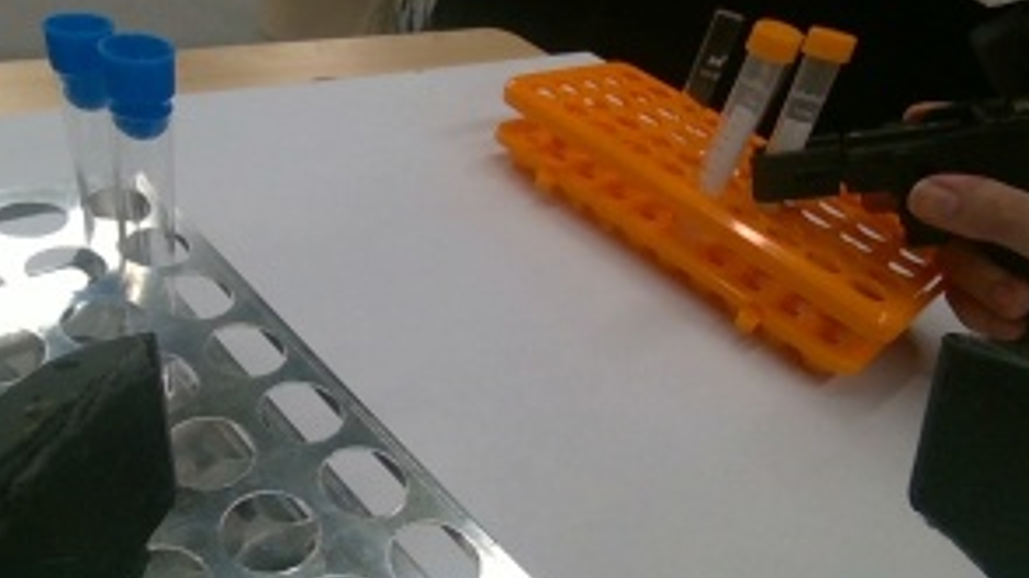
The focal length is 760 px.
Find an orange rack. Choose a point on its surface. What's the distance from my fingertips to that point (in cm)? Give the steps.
Where the fingertips would meet: pixel (528, 360), depth ≈ 11.2 cm
Orange rack: pixel (824, 285), depth ≈ 34.1 cm
Forward = object depth - fingertip depth = 34.1 - 11.2 = 22.9 cm
Right of the fingertips ≈ 15.3 cm
Down from the fingertips ≈ -3.0 cm
Straight-line distance = √(forward² + right² + down²) = √(22.9² + 15.3² + (-3.0)²) = 27.7 cm
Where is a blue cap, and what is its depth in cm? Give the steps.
Pixel: (134, 54)
Opposite edges: (136, 33), (136, 138)
Apparent size = 138 - 33 = 105 px
Actual size ≈ 2.3 cm
Depth = focal length × actual size / apparent size = 760 × 2.3 / 105 = 16.6 cm
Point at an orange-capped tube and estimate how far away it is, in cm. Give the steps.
Pixel: (775, 40)
Opposite edges: (719, 193), (781, 22)
Apparent size = √((781 - 719)² + (193 - 22)²) = 182 px
Actual size ≈ 8.0 cm
Depth = focal length × actual size / apparent size = 760 × 8.0 / 182 = 33.4 cm
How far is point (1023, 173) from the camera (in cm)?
30.5
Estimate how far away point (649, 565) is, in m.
0.258
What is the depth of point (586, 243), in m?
0.410
